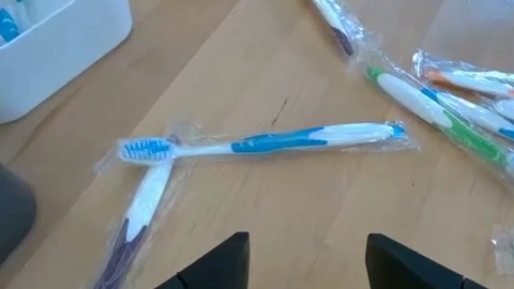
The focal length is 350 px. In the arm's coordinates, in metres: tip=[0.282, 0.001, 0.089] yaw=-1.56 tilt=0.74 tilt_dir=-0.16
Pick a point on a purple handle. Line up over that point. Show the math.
Purple handle: pixel (127, 243)
Spot straight below the gripper: (269, 282)
Gap right in the picture ≈ -0.080 m
Gap up in the picture ≈ 0.020 m
Picture right, in the arm's axes = (cos(yaw), sin(yaw)) = (cos(-1.56), sin(-1.56)) = (0.011, -1.000)
Picture up, in the arm's axes = (-sin(yaw), cos(yaw)) = (1.000, 0.011)
Move = gap right × picture right + gap up × picture up = -0.080 × (0.011, -1.000) + 0.020 × (1.000, 0.011) = (0.019, 0.080) m
Goal = tip + move = (0.282, 0.001) + (0.019, 0.080) = (0.301, 0.081) m
Distance to move = √(0.019² + 0.080²) = 0.082 m
Lined up already (within 0.02 m)? 0.082 ≥ 0.02, so no
